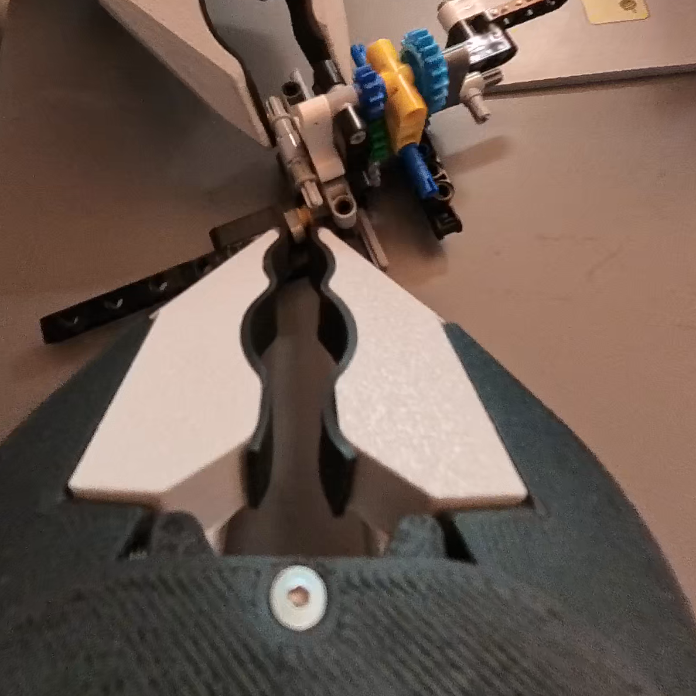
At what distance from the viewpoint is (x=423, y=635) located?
5.4 cm

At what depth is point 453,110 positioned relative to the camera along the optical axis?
17.6 cm

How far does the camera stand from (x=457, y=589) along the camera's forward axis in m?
0.06

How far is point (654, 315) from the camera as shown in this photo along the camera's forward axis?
0.17 m

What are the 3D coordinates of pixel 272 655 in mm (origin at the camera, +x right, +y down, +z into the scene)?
(-8, 29, 51)

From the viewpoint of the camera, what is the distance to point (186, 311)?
0.09 meters

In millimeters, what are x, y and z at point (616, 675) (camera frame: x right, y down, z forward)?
(24, 30, 53)

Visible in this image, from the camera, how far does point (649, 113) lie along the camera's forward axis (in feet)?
0.57

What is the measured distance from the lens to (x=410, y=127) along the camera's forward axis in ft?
0.41

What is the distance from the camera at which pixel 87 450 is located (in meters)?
0.07

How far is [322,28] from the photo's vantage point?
0.404ft
